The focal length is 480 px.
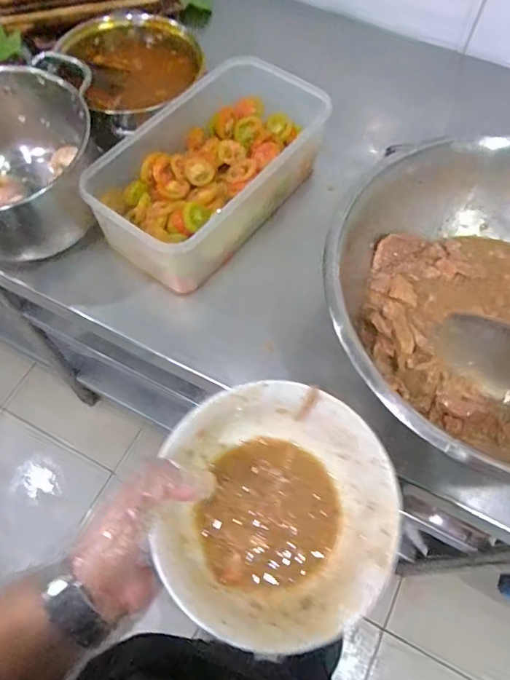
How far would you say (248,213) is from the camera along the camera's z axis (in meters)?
0.55

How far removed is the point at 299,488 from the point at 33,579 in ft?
0.64

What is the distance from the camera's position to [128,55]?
0.68 m

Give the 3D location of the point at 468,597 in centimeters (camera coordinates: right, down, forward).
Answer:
(55.4, 66.9, 125.4)

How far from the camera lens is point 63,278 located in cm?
63.1

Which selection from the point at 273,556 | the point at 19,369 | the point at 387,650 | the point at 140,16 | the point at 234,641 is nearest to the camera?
the point at 234,641

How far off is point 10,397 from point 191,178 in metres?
1.19

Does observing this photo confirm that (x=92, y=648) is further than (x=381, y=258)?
No

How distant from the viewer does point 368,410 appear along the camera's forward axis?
1.697ft

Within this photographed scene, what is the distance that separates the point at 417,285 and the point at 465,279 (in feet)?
0.19

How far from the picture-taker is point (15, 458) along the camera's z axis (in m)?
1.53

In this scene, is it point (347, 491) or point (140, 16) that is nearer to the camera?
point (347, 491)

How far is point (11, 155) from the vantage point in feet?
2.06

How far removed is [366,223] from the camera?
20.00 inches

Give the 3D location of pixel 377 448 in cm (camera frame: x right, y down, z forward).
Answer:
(8.9, 7.9, 35.3)

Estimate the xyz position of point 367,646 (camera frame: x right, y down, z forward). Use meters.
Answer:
(0.284, 0.772, 1.216)

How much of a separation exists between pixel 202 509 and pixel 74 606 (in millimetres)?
106

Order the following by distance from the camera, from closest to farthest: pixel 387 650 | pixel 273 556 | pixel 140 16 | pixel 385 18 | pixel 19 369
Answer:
pixel 273 556, pixel 140 16, pixel 385 18, pixel 387 650, pixel 19 369

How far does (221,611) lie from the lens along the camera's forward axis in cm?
30.9

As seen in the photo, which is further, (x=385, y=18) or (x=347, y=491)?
(x=385, y=18)

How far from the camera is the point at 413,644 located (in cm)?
122.8

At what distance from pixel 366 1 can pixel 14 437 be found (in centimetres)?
149.6

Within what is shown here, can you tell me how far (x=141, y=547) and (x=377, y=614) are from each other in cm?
116.2
